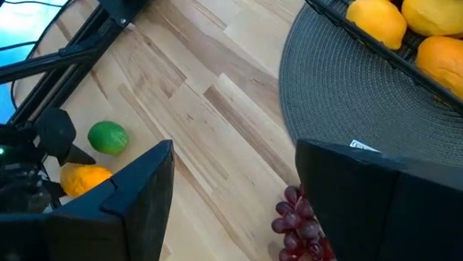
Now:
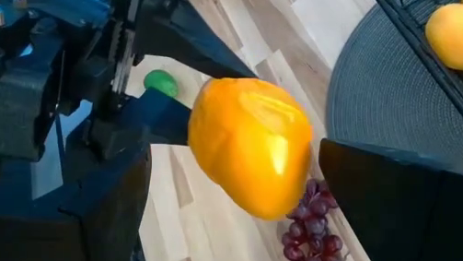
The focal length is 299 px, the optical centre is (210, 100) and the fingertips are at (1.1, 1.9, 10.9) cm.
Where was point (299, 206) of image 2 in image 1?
[286, 215]
